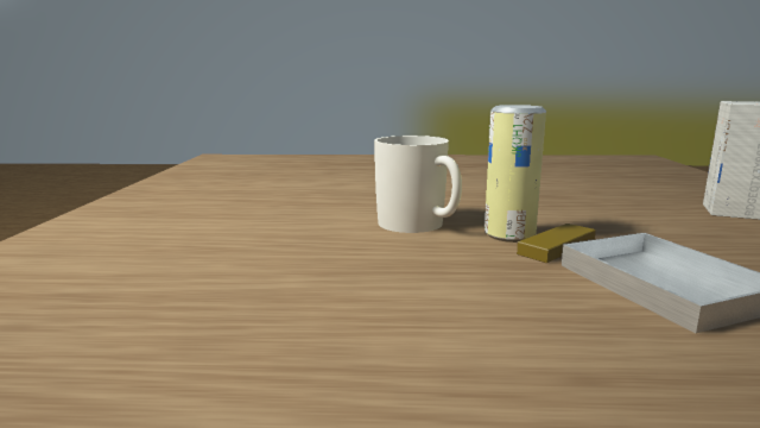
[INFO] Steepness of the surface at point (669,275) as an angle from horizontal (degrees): 0
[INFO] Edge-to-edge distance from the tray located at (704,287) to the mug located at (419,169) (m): 0.116
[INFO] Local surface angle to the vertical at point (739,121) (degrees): 0
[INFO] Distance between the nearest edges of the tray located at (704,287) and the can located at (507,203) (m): 0.064
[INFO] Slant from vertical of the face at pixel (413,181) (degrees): 2
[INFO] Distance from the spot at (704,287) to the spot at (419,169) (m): 0.271
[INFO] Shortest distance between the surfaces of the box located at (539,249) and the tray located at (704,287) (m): 0.011
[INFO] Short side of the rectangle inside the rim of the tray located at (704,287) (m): 0.090
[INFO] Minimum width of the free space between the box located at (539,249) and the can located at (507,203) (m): 0.012
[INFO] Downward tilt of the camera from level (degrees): 16
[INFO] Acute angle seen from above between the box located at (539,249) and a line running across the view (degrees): 42
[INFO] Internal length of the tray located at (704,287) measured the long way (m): 0.128
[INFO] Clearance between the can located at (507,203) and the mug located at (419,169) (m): 0.027
